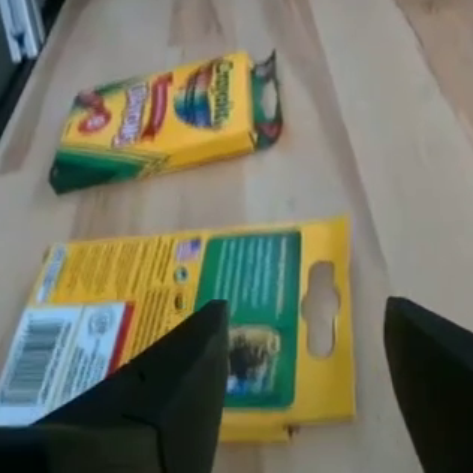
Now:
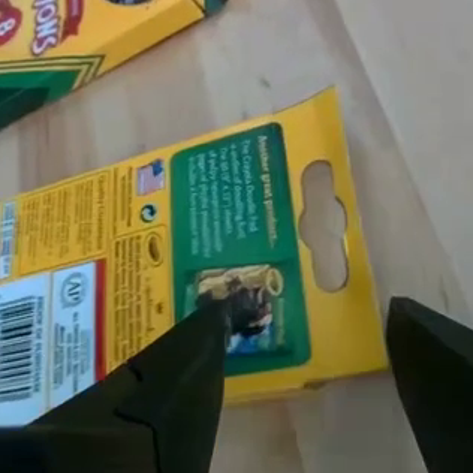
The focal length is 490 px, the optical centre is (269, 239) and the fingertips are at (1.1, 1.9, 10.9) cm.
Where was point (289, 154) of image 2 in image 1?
[303, 252]
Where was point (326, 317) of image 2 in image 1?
[310, 376]
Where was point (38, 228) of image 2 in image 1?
[81, 269]
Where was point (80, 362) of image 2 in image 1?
[90, 381]
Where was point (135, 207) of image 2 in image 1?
[170, 268]
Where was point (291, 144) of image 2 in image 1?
[306, 245]
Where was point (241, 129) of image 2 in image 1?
[271, 228]
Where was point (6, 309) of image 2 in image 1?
[34, 327]
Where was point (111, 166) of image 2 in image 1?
[157, 236]
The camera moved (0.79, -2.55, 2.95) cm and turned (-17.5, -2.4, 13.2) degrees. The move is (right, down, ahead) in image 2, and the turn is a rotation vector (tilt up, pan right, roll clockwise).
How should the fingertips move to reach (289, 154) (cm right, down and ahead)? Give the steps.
Match in image 1: (303, 252)
Lens distortion: small
Without the rotation = (303, 252) rotated by (17.5, 2.4, -13.2) degrees = (310, 89)
Shift in y = 89 - 154 = -65 px
Pixels from centre = 89 - 239 = -150 px
Depth = (focal length · move down - pixels from centre · move ahead) / shift = (490 · (-2.55) - (-150) · 2.95) / (-65) = (-1249.5 - (-442.5)) / (-65) = -807 / (-65) = 12.4 cm
Right of the camera = (x - centre x) · depth / focal length = (289 - 269) · 12.4 / 490 = 0.5 cm
Down from the camera = (y - centre y) · depth / focal length = (154 - 239) · 12.4 / 490 = -2.2 cm
From the fingertips = (right, down, depth) - fingertips = (0.5, -2.2, 12.4) - (1.1, 1.9, 10.9) = (-0.6, -4.1, 1.5) cm
Between the fingers? no
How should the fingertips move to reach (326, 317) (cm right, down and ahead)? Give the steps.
Match in image 1: (310, 376)
Lens distortion: small
Without the rotation = (310, 376) rotated by (17.5, 2.4, -13.2) degrees = (341, 210)
Shift in y = 210 - 317 = -107 px
Pixels from centre = 210 - 239 = -29 px
Depth = (focal length · move down - pixels from centre · move ahead) / shift = (490 · (-2.55) - (-29) · 2.95) / (-107) = (-1249.5 - (-85.55)) / (-107) = -1163.95 / (-107) = 10.9 cm
Right of the camera = (x - centre x) · depth / focal length = (326 - 269) · 10.9 / 490 = 1.3 cm
Down from the camera = (y - centre y) · depth / focal length = (317 - 239) · 10.9 / 490 = 1.7 cm
From the fingertips = (right, down, depth) - fingertips = (1.3, 1.7, 10.9) - (1.1, 1.9, 10.9) = (0.2, -0.2, 0.0) cm
Between the fingers? yes
